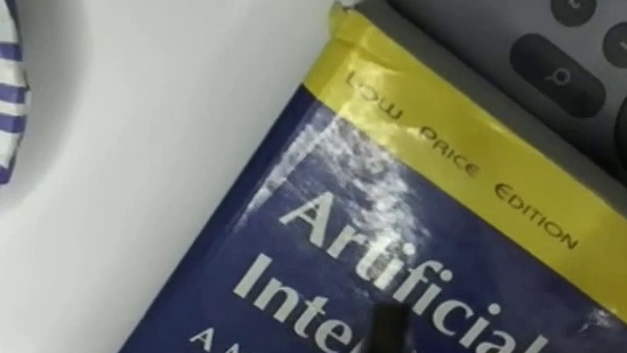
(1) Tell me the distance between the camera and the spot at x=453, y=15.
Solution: 9.5 inches
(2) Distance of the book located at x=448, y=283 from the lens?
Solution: 9.0 inches
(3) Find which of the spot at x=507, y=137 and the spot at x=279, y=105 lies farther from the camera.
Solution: the spot at x=279, y=105
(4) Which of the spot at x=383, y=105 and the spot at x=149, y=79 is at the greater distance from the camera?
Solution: the spot at x=149, y=79
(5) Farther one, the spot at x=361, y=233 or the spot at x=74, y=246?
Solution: the spot at x=74, y=246
